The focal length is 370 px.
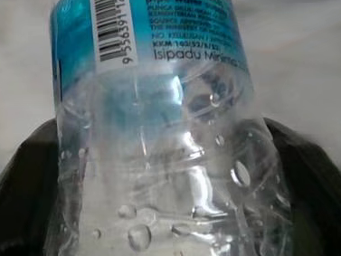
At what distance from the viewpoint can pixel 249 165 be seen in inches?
2.98

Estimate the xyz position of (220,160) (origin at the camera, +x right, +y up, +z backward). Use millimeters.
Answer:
(10, -6, -75)

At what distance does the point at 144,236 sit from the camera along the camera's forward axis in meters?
0.072

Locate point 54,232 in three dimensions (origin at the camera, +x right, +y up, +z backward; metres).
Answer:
(-0.022, -0.019, -0.068)

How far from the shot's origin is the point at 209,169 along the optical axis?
7.4 centimetres

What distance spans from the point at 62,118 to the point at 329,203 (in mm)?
53

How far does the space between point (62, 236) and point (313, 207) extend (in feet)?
0.152

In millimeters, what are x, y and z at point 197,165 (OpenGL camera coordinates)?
(5, -7, -74)

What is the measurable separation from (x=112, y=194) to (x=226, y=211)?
0.072 ft

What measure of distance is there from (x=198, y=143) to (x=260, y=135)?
1.4 cm

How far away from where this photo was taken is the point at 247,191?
74mm

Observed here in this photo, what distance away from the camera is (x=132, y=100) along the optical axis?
7.2cm

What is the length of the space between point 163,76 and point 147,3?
1.6 centimetres

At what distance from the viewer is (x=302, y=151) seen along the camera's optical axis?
0.258ft

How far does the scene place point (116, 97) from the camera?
0.238 feet

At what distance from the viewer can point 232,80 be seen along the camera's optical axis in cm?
8.0

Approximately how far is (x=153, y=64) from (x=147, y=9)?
1.2cm

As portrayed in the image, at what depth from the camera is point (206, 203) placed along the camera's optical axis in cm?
7.3
